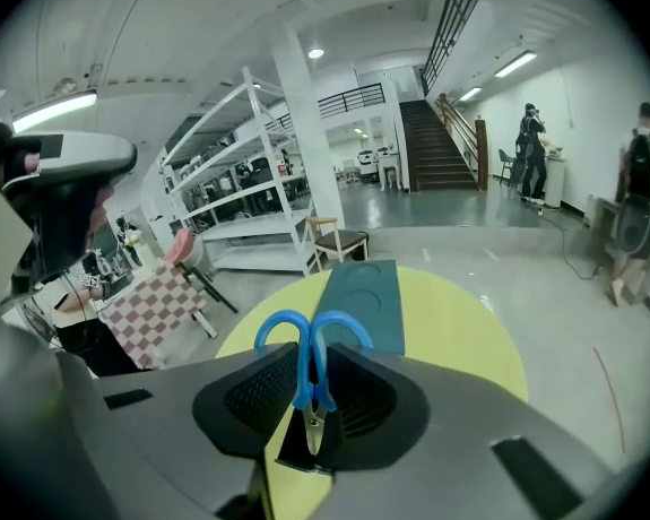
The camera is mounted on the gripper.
### Tell me the distance from the viewpoint to the point at x=275, y=283.
1.79 m.

### Tell me the distance from the viewpoint to the point at x=382, y=198.
2.75 m.

### Tell me the distance from the viewpoint to the point at x=230, y=244.
2.76 m.

### Tell me the distance from the viewpoint to the point at x=198, y=180.
1.78 m.

### Tell me the distance from the viewpoint to the point at x=400, y=161.
2.84 m.

